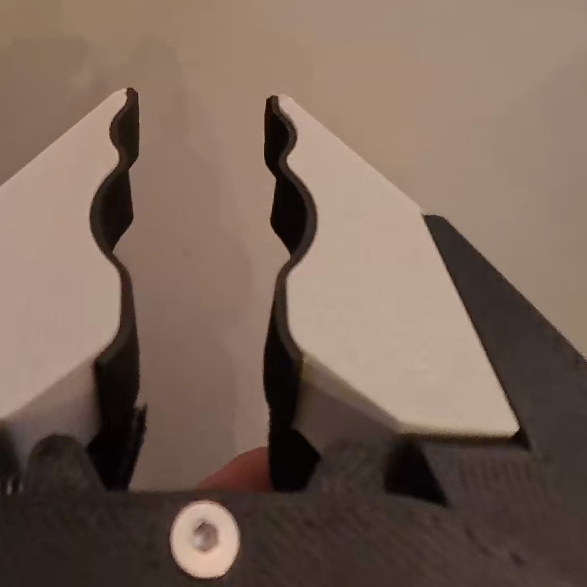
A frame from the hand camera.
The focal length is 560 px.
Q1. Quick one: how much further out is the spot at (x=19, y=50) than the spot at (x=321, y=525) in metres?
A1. 0.168 m more distance.

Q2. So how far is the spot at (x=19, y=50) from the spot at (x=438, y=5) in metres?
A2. roughly 0.211 m

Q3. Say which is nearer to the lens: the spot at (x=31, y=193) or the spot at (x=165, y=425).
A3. The spot at (x=31, y=193) is nearer.

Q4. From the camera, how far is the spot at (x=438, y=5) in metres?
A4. Close to 0.278 m.

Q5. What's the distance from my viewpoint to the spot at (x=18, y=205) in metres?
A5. It's roughly 0.087 m from the lens.

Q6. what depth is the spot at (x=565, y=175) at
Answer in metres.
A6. It's 0.256 m away.

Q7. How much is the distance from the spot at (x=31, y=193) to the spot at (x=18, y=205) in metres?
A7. The distance is about 0.003 m.

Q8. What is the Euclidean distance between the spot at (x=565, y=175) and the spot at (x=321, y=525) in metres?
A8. Looks like 0.238 m.

